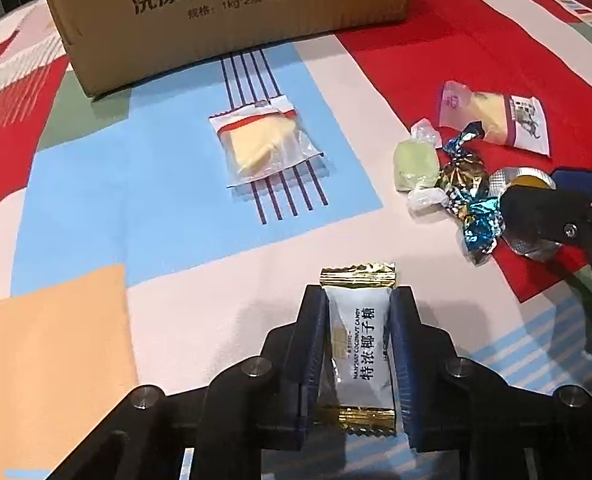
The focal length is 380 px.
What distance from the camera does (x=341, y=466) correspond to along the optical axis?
0.338ft

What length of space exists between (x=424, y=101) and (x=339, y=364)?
0.478 feet

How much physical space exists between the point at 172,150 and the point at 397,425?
6.29 inches

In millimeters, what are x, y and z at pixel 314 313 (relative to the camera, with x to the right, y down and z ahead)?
(5, 21, 107)

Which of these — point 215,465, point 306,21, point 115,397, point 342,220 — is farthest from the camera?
point 306,21

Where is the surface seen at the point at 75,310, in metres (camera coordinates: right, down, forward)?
(-0.096, 0.032, 0.140)

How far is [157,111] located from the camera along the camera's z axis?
0.658 feet

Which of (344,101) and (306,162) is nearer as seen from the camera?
(306,162)

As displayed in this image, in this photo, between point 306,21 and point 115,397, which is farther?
point 306,21

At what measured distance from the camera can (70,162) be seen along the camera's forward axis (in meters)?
0.188

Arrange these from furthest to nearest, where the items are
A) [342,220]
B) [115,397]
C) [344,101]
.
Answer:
[344,101] → [342,220] → [115,397]

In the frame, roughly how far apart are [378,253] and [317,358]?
0.058m

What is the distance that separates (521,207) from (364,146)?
0.079 meters

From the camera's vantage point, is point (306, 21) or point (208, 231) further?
point (306, 21)

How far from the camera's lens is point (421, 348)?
0.085m

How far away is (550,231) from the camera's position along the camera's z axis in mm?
103

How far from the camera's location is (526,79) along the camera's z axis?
190 millimetres

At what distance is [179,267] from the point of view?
0.480 feet

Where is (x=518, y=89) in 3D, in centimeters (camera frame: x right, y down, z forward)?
(13.3, -9.1, 18.4)

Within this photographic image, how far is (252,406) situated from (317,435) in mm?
47

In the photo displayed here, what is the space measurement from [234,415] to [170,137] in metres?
0.158

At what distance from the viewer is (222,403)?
7.3 centimetres

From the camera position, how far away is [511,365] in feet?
0.363
